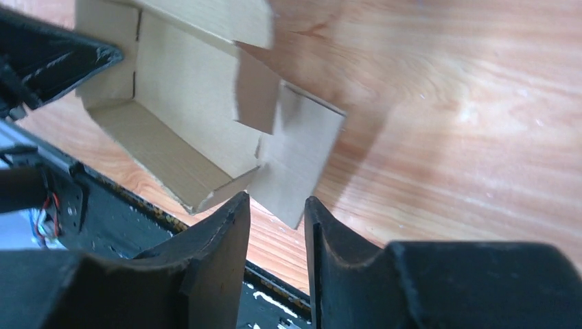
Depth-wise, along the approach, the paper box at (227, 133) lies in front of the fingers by 3.3in.
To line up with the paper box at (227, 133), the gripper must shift left.
